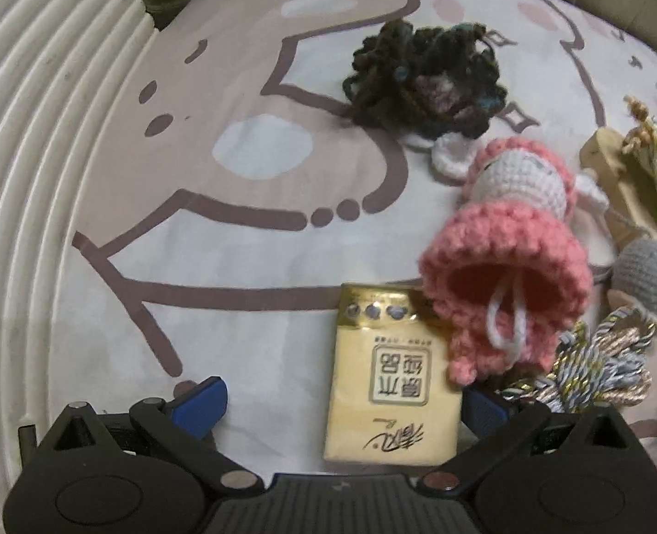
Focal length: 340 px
| pixel [605, 416] z distance from camera | 0.063 m |
| depth reading for pixel [179, 407] | 0.098 m |
| depth reading for pixel [524, 43] | 0.190 m |
| direct distance pixel [511, 81]–pixel [179, 407] | 0.253 m |
| pixel [458, 11] vs pixel [434, 332] closest | pixel [434, 332] |
| pixel [511, 81] z-depth | 0.183 m |
